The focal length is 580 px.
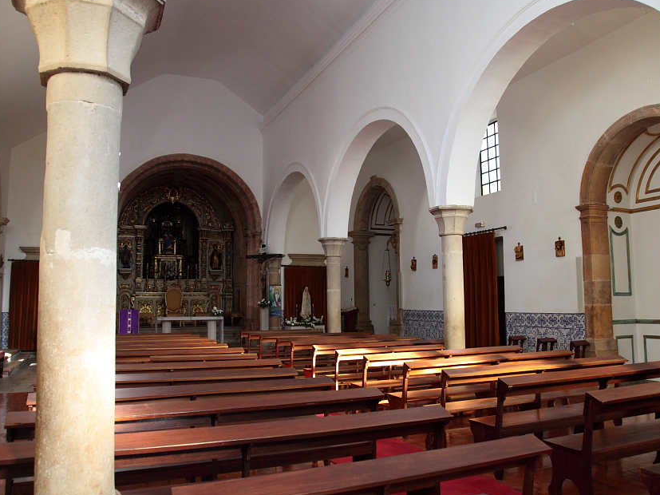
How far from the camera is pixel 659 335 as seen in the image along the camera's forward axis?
30.0ft

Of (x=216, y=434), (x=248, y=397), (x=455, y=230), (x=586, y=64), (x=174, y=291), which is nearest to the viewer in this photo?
(x=216, y=434)

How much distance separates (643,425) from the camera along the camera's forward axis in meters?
3.98

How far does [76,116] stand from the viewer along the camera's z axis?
2415 millimetres

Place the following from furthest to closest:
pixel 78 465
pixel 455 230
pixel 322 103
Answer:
1. pixel 322 103
2. pixel 455 230
3. pixel 78 465

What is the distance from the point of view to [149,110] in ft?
47.8

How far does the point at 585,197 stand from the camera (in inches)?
368

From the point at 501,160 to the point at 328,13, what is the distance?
14.0 ft

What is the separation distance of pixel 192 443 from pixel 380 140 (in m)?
12.7

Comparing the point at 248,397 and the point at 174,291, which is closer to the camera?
the point at 248,397

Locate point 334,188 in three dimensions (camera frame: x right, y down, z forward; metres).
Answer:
(0.09, -1.15, 11.21)

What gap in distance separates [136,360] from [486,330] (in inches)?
296

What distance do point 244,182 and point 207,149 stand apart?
1281mm

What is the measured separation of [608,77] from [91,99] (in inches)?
346

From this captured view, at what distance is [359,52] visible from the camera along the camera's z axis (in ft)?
33.9

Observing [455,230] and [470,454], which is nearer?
[470,454]

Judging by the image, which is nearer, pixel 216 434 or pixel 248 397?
pixel 216 434

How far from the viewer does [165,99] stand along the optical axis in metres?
14.8

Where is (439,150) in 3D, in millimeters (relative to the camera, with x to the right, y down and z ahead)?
(1511, -1342, 8042)

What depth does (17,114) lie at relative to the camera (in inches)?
440

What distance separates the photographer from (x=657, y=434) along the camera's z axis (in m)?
3.68

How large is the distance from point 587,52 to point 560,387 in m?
7.08

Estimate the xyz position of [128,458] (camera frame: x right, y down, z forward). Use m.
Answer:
(-0.93, 0.98, 2.70)
